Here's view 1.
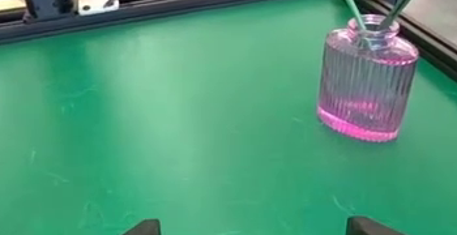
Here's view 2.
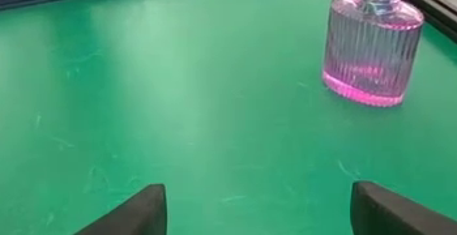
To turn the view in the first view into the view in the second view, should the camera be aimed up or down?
Down.
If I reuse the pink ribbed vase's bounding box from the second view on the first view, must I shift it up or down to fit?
Down.
